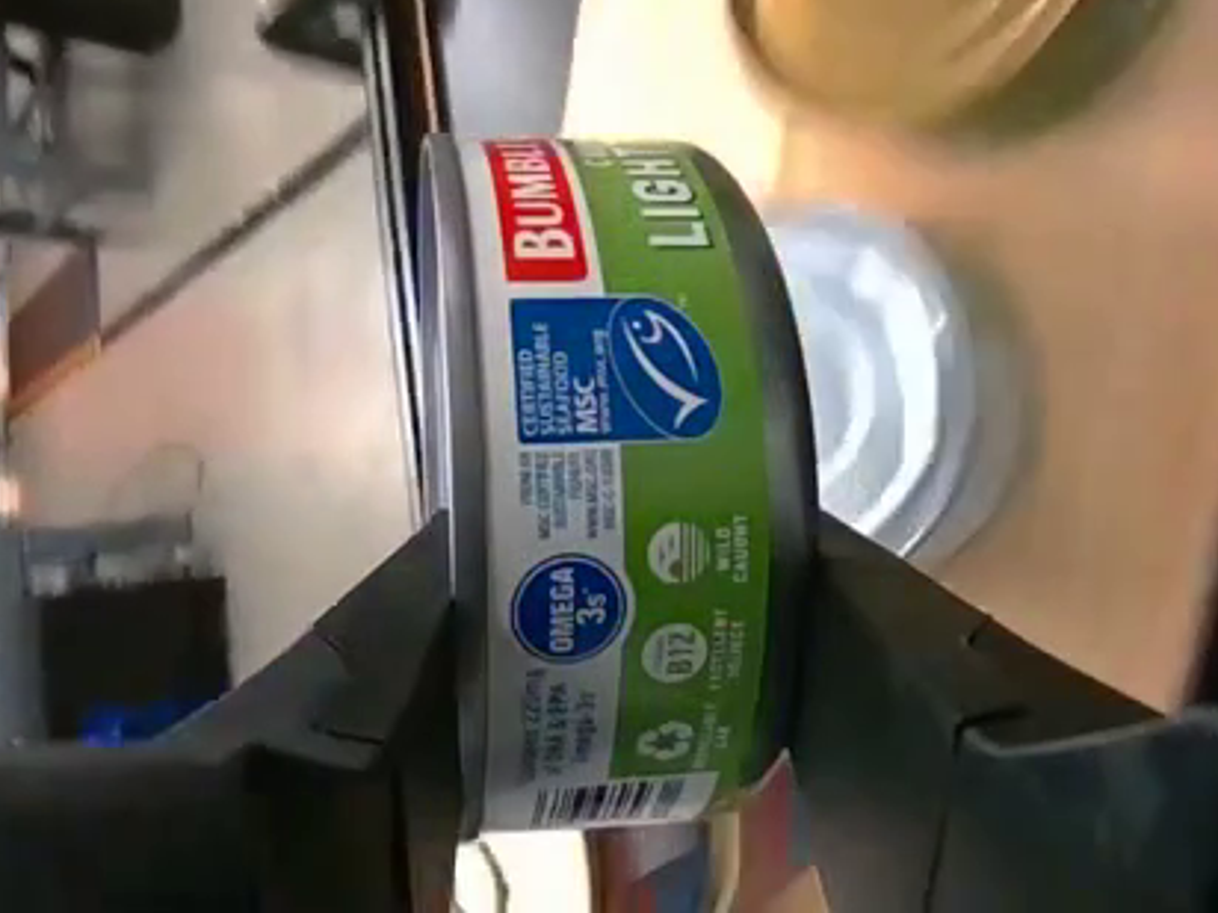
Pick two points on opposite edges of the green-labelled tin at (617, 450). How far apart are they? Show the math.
Actual size ≈ 7.0 cm
Edges: (601, 146), (637, 822)
Apparent size = √((637 − 601)² + (822 − 146)²) = 677 px
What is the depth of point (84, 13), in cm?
302.1
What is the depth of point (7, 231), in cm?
371.9
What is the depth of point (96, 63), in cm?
358.9
